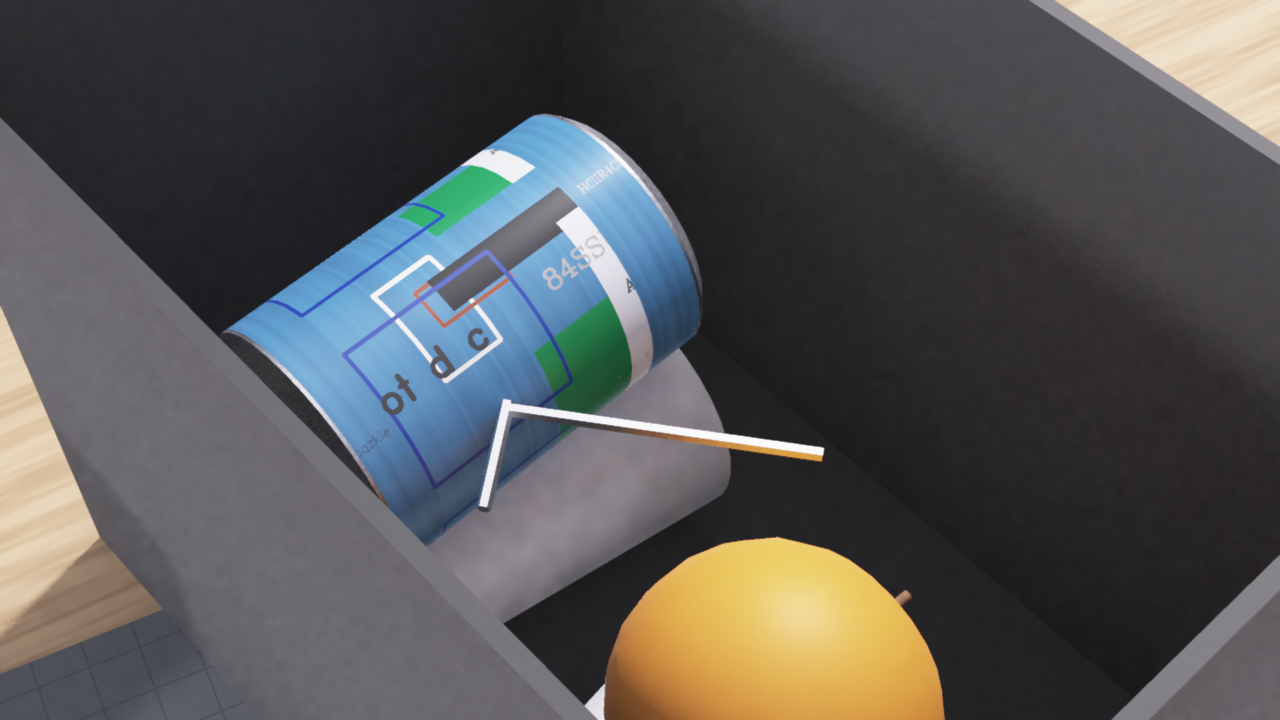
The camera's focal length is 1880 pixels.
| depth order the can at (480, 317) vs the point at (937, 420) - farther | the point at (937, 420) |
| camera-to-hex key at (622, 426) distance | 45 cm |
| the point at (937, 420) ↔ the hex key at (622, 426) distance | 14 cm |
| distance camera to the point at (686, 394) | 54 cm |
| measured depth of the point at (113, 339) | 42 cm |
